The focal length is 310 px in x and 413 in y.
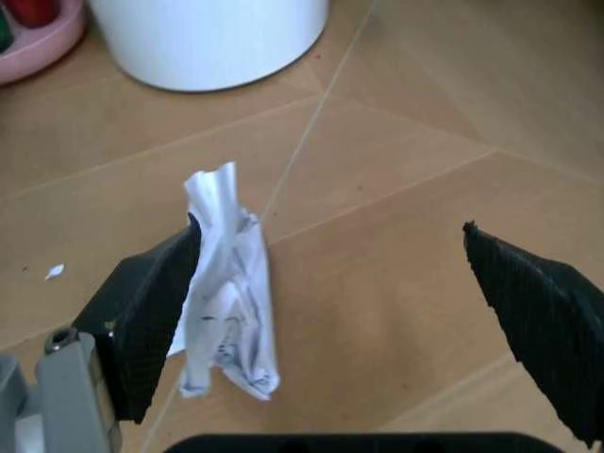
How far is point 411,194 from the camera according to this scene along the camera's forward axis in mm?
297

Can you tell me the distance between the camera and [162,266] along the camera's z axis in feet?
0.292

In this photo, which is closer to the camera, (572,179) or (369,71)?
(572,179)

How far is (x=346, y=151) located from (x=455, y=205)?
115 mm

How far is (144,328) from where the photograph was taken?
0.079m

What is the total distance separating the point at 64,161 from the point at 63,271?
12.0 cm

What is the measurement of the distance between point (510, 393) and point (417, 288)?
8.2 centimetres

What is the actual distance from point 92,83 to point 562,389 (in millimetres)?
516

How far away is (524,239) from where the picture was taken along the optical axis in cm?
26.8

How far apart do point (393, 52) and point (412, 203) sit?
201 mm

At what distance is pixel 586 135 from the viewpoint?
323 millimetres

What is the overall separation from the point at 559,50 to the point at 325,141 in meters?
0.336

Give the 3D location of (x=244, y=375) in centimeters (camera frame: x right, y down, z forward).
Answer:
(-3.2, 6.5, 18.1)

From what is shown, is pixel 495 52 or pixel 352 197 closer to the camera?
pixel 352 197

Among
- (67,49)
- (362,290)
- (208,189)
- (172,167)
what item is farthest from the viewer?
(67,49)

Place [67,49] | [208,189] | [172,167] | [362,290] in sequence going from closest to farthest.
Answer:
[208,189] → [362,290] → [172,167] → [67,49]

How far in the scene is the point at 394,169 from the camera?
314mm

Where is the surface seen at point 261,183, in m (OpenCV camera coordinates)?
(-0.038, -0.035, 0.313)

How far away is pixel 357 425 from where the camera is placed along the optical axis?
208 millimetres

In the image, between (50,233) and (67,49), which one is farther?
(67,49)

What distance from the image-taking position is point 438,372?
22.1cm

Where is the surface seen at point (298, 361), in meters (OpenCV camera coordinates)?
(0.000, 0.075, 0.229)

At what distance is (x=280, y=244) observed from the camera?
0.278 meters
